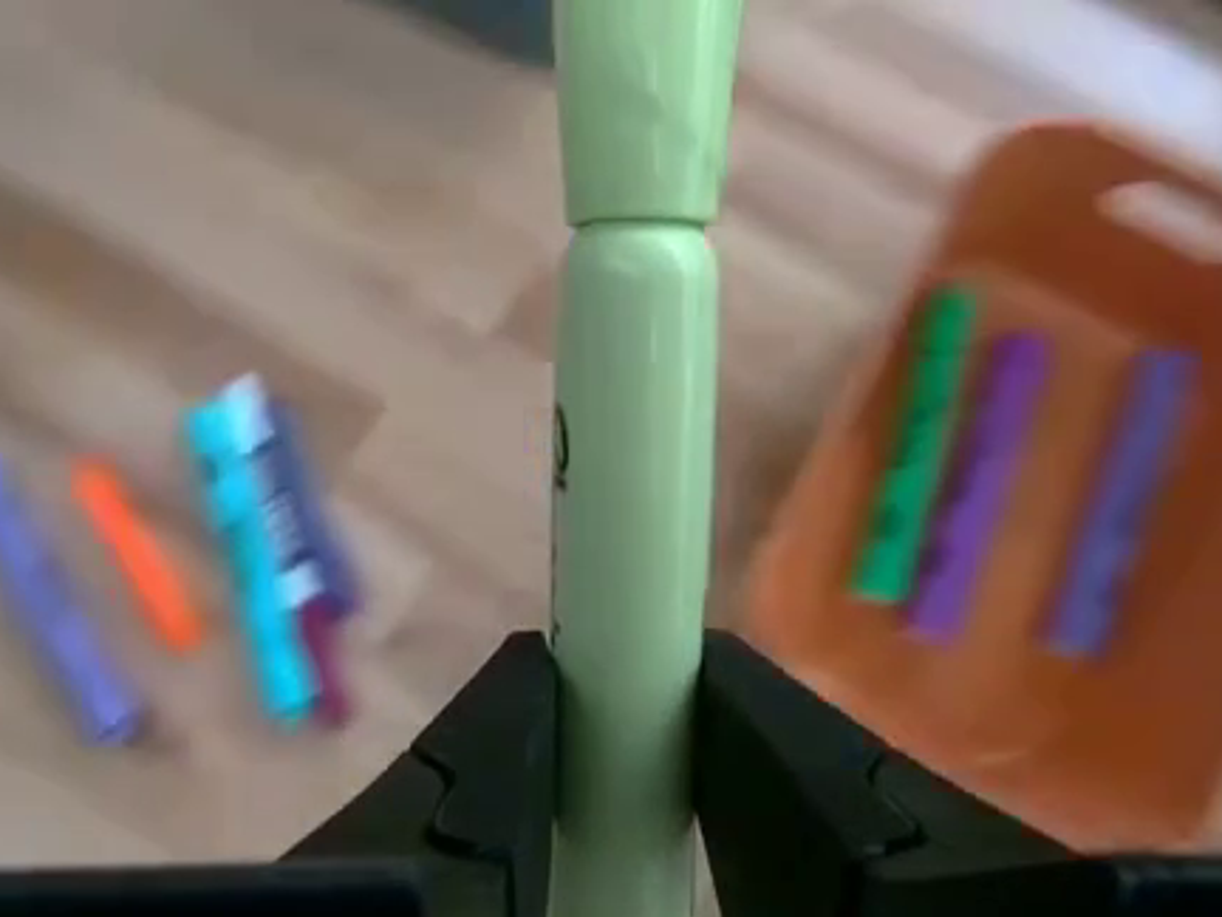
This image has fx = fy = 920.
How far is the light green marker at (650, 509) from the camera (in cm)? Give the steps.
Real span ≈ 1.6 cm
Edges: (551, 508), (710, 510)
Apparent span = √((710 − 551)² + (510 − 508)²) = 159 px
Depth = focal length × real span ÷ apparent span = 920 × 1.6 ÷ 159 = 9.3 cm
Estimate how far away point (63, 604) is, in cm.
33.6
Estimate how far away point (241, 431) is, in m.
0.343
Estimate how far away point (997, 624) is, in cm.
33.4
